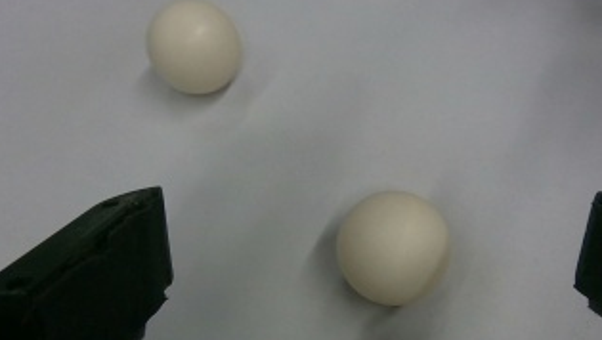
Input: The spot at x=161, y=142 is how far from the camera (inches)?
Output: 7.7
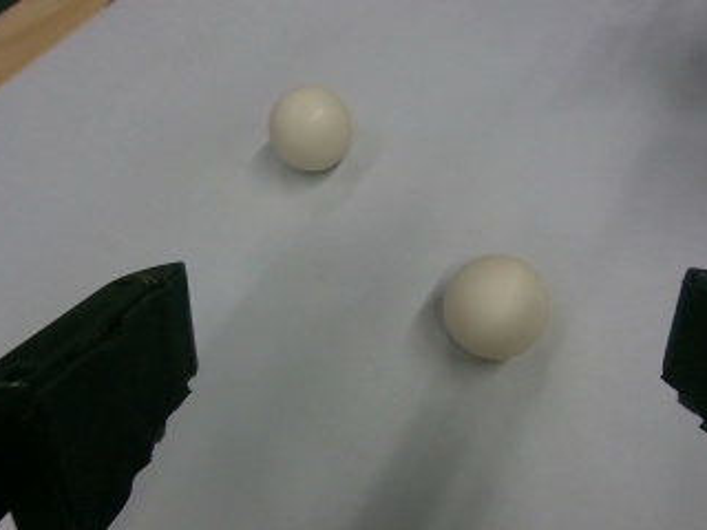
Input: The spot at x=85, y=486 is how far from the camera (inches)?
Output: 2.5
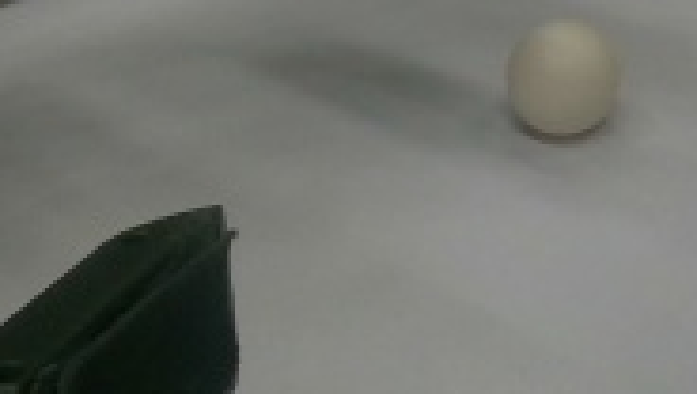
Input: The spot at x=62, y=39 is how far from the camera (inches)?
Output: 16.4
